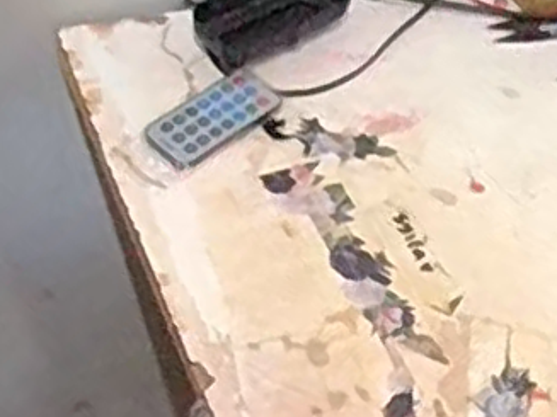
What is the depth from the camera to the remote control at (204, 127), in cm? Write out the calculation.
Opposite edges: (157, 154), (266, 84)
True span across the line of sight ~ 8.0 cm
Span in pixels = sqrt((266 - 157)**2 + (154 - 84)**2) = 130 px
Focal length ~ 990 px
Depth = focal length * true span / span in pixels = 990 * 8.0 / 130 = 60.9 cm
